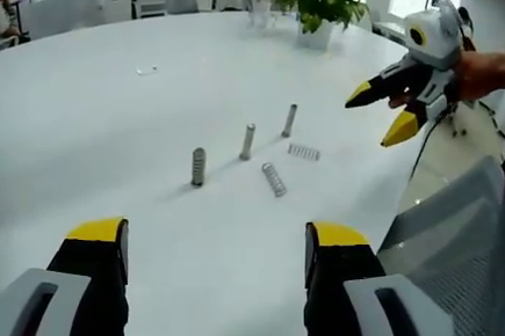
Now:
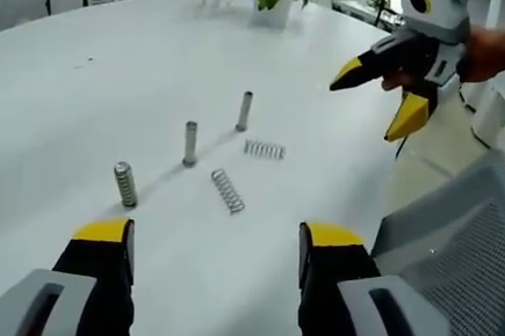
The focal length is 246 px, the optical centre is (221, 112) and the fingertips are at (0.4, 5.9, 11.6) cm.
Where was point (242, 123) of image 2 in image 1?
[287, 130]
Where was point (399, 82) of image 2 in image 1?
[404, 101]
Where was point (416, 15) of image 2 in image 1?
[415, 46]
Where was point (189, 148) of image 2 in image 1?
[246, 146]
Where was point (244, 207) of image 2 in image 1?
[286, 193]
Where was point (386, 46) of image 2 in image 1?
[391, 72]
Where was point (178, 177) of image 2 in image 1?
[235, 167]
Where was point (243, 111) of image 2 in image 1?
[288, 121]
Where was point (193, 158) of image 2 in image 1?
[248, 153]
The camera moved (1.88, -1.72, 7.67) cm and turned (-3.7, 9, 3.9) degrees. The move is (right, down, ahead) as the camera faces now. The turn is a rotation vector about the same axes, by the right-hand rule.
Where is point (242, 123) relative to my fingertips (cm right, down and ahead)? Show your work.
In image 1: (287, 130)
Lens distortion: small
Without the rotation = (287, 130) rotated by (3.7, -9, -3.9) degrees = (247, 111)
Parallax in y = 111 - 123 = -12 px
Pixels from centre = 111 - 112 = -1 px
Depth = (focal length · move down - pixels from centre · move ahead) / parallax = (246 · (-1.72) - (-1) · 7.67) / (-12) = (-423.12 - (-7.67)) / (-12) = -415.45 / (-12) = 34.6 cm
Right of the camera = (x - centre x) · depth / focal length = (242 - 221) · 34.6 / 246 = 3.0 cm
Down from the camera = (y - centre y) · depth / focal length = (123 - 112) · 34.6 / 246 = 1.5 cm
Offset = (right, down, depth) - fingertips = (3.0, 1.5, 34.6) - (0.4, 5.9, 11.6) = (2.6, -4.4, 23.0) cm
Between the fingers? no
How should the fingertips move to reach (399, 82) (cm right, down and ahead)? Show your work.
In image 1: (404, 101)
Lens distortion: too large to triangulate
Estimated depth ≈ 23.0 cm
Right of the camera ≈ 20.7 cm
Down from the camera ≈ -3.4 cm
Offset = (right, down, depth) - fingertips = (20.7, -3.4, 23.0) - (0.4, 5.9, 11.6) = (20.3, -9.3, 11.4) cm
Between the fingers? no
